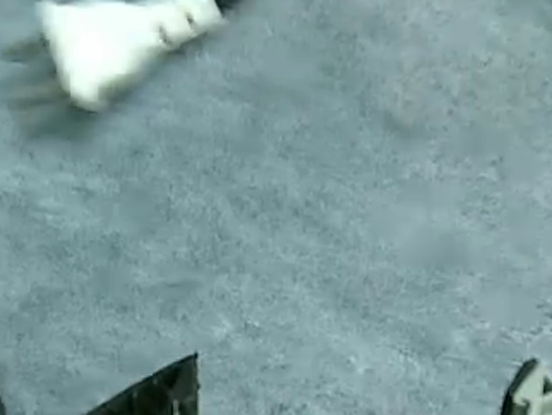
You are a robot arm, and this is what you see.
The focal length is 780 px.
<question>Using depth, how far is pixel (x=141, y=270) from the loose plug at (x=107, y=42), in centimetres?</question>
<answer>5 centimetres</answer>
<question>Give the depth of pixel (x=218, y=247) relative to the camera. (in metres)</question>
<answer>0.18 metres</answer>
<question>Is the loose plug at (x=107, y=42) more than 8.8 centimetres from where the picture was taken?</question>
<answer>Yes</answer>
